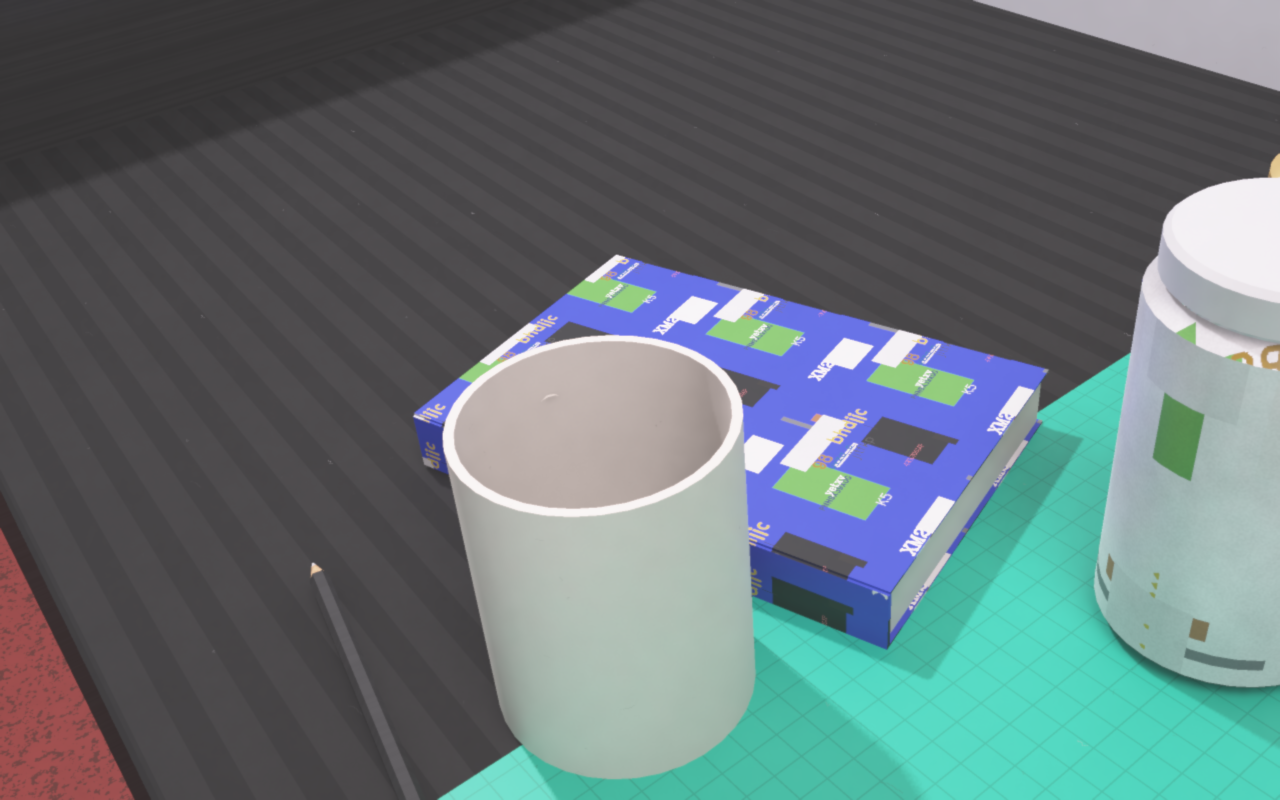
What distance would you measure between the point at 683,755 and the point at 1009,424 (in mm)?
181

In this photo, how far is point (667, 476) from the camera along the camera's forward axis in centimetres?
43.1

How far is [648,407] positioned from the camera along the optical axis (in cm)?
41.7

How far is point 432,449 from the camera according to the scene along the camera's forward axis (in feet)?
1.731

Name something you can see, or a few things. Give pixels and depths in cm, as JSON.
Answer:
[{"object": "mug", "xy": [613, 586], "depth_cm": 35.3}]

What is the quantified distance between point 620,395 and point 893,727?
135 mm

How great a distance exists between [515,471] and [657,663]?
0.271 ft

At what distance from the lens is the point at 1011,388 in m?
0.502

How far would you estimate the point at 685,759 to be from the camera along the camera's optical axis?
0.401 m

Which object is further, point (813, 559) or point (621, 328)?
point (621, 328)

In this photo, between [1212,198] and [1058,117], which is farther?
[1058,117]

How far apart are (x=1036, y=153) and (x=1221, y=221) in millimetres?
378

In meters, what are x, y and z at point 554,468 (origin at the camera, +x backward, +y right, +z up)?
(-0.429, -0.028, -0.023)

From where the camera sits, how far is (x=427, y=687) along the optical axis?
0.439 m

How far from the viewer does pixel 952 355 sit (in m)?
0.524

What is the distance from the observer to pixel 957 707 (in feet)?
1.349

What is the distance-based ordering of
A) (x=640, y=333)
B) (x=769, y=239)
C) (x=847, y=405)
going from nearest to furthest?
(x=847, y=405) < (x=640, y=333) < (x=769, y=239)

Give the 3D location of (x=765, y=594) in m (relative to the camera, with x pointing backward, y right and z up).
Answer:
(-0.454, 0.044, -0.068)
